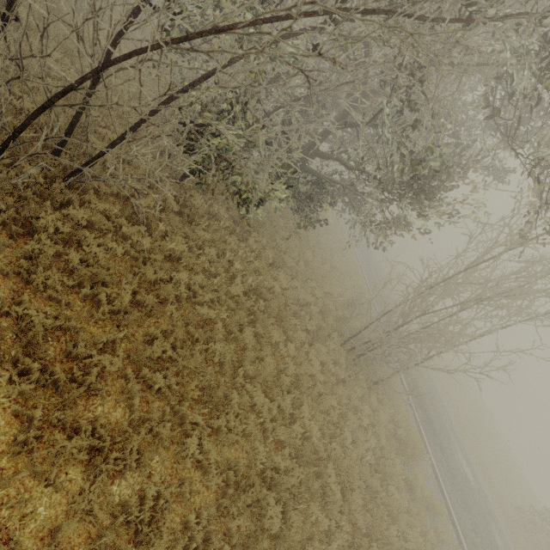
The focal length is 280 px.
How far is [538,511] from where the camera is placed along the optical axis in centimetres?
1759

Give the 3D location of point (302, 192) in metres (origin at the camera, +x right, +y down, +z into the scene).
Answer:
(1.21, -3.57, 11.95)

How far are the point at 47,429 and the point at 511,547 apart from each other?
22.8 meters

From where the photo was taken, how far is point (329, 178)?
11.5 metres

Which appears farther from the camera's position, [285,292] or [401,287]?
[401,287]

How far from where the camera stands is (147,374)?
5.45m

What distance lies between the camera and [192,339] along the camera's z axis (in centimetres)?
695

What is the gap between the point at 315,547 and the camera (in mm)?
6027

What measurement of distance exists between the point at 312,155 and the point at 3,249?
9679mm

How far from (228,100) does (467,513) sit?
65.0 feet

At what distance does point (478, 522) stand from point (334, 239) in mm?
18574

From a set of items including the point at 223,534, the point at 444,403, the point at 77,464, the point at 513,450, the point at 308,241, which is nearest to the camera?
the point at 77,464

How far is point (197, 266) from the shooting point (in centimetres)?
823

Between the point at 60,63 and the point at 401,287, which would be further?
the point at 401,287

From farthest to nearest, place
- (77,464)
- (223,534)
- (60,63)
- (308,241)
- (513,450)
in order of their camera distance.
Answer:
(513,450)
(308,241)
(60,63)
(223,534)
(77,464)

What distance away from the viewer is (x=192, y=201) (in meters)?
9.59

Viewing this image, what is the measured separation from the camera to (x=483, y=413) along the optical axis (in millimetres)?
30016

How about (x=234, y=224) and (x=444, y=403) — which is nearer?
(x=234, y=224)

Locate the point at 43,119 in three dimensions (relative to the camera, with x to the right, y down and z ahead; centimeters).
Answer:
(-568, -383, 675)

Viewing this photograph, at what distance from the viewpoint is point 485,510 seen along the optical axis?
14602 millimetres

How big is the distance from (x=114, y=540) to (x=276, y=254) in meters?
10.6

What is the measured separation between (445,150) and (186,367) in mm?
7196
